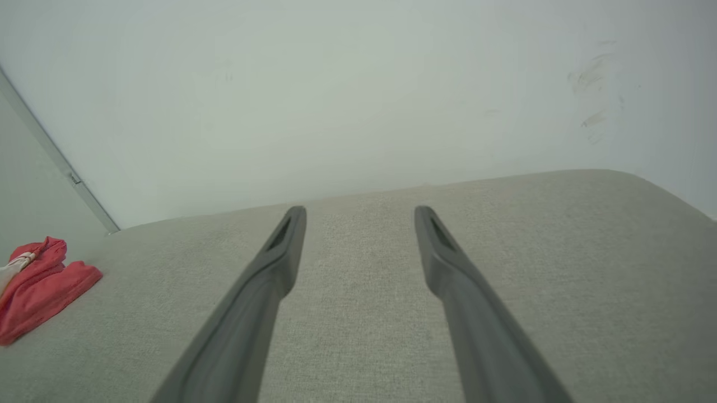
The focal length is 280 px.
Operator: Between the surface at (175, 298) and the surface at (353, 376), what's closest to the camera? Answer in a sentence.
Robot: The surface at (353, 376) sits closer.
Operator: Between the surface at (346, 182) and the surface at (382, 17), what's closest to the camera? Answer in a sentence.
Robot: The surface at (382, 17) sits closer.
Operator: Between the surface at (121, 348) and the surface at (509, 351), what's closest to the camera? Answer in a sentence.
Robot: The surface at (509, 351) sits closer.
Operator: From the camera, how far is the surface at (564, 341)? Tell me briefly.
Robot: Estimated at 21.3 cm.
